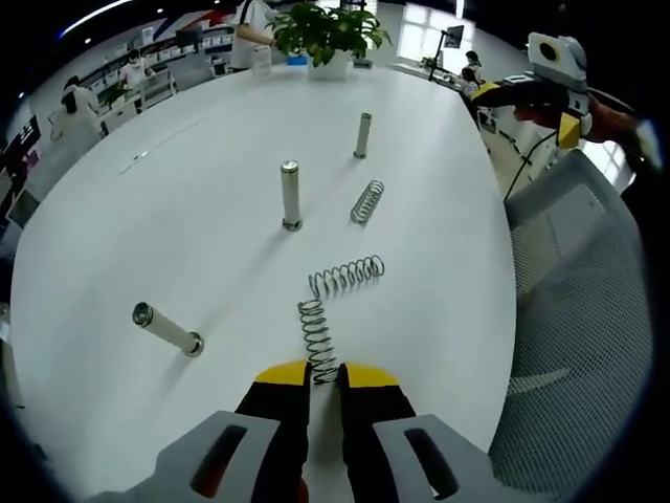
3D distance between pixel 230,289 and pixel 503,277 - 239 millimetres.
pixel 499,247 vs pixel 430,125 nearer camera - Pixel 499,247.
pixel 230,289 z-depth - 143 millimetres.
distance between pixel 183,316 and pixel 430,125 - 524 millimetres.
